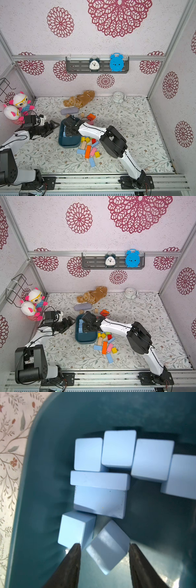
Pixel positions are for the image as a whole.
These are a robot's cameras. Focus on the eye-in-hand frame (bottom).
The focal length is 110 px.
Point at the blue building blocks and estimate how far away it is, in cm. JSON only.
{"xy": [119, 450], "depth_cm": 10.0}
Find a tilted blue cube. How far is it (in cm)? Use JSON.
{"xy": [108, 555], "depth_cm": 10.0}
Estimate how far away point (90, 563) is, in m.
0.140
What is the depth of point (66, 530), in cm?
11.7
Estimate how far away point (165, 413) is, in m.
0.085
